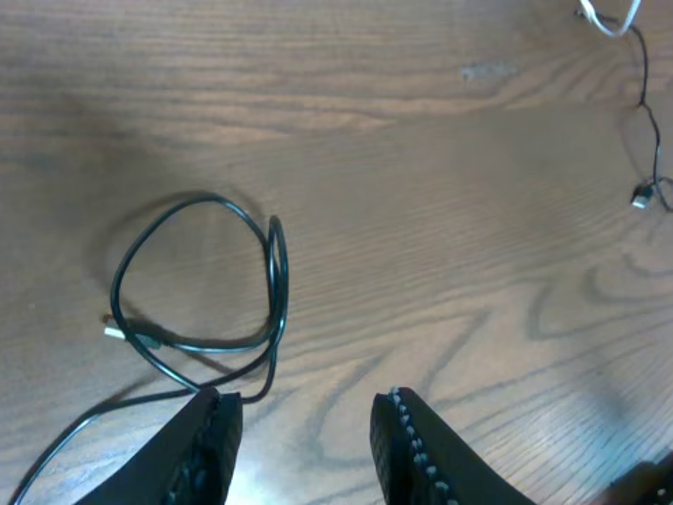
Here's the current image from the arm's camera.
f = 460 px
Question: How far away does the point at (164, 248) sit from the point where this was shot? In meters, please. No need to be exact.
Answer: Maybe 0.29 m.

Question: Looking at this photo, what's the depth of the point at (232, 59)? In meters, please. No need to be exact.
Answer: 0.35 m from the camera.

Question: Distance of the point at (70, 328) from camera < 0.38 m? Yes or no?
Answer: yes

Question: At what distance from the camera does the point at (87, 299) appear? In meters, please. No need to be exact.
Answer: Somewhere near 0.26 m.

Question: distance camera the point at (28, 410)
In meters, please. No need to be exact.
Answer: Looks like 0.24 m.

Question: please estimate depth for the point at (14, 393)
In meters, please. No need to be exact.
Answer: 0.24 m or so.

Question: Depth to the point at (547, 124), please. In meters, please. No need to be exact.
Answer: 0.51 m from the camera.

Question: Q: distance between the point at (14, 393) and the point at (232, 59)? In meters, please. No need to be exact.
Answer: They're about 0.27 m apart.

